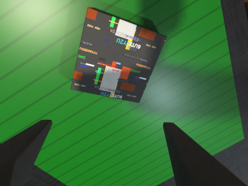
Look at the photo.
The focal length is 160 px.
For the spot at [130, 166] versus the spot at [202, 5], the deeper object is the spot at [130, 166].
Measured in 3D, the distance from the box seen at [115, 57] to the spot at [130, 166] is 9.0in.
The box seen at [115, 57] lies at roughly 7.0in from the camera.
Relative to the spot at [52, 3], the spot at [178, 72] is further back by 2.7in.
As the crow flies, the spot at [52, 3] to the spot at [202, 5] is 6.9in.
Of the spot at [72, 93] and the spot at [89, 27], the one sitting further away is the spot at [72, 93].
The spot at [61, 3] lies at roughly 6.4in from the camera.
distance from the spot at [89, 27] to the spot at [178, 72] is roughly 5.5in
